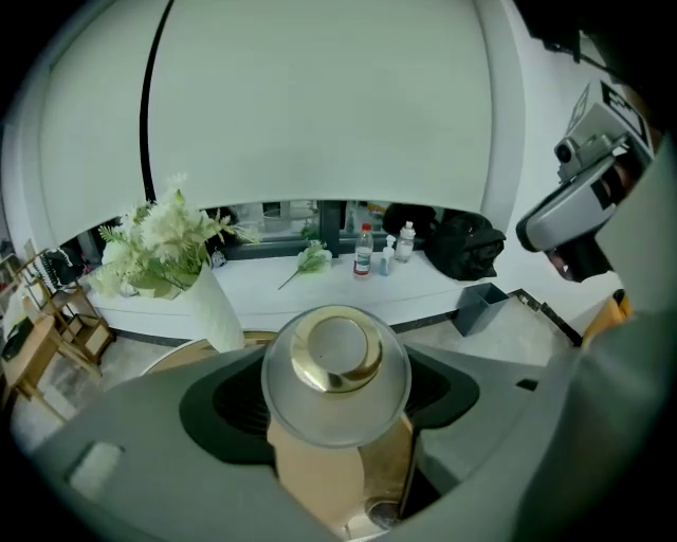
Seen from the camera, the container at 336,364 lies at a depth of 8 centimetres.
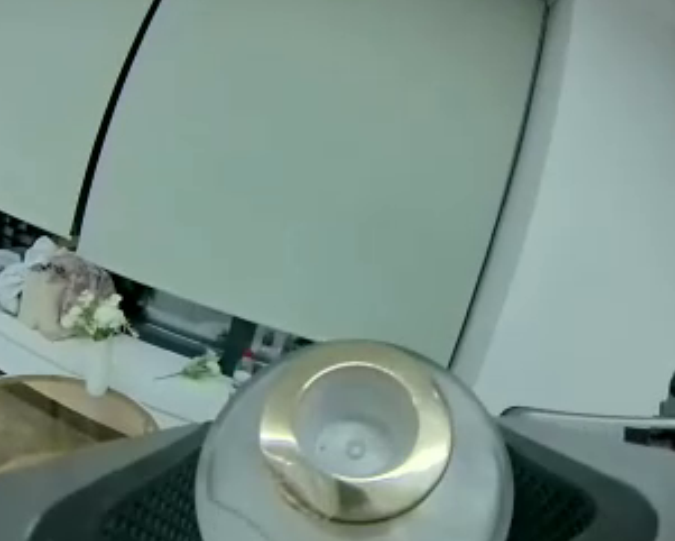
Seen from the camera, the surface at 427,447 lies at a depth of 7 centimetres.
